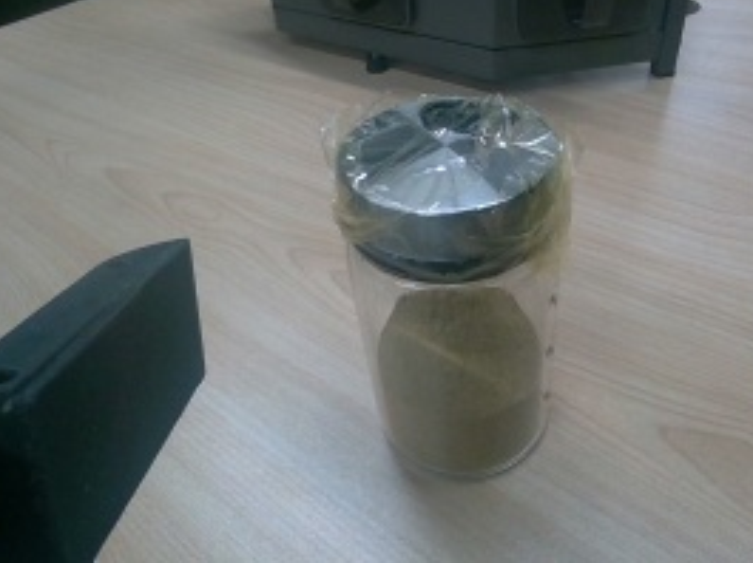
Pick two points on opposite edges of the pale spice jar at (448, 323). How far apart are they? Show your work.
True size ≈ 11.6 cm
Edge pixels: (448, 98), (448, 476)
Apparent size = 476 − 98 = 378 px
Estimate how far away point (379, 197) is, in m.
0.139
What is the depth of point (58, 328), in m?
0.068
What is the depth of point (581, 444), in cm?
20.1
